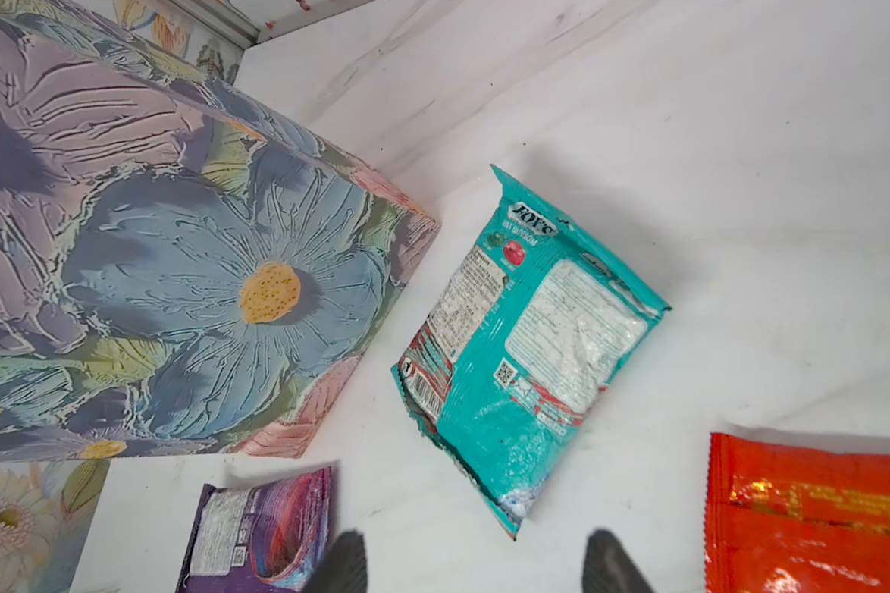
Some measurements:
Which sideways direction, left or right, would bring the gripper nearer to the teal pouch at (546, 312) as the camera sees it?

right

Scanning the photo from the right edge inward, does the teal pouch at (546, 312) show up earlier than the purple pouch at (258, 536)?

yes

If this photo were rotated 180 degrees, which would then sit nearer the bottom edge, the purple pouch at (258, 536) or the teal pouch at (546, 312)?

the teal pouch

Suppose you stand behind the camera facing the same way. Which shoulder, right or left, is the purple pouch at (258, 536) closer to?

left

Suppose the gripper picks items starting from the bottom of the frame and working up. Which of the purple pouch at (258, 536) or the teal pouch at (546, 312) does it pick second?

the teal pouch

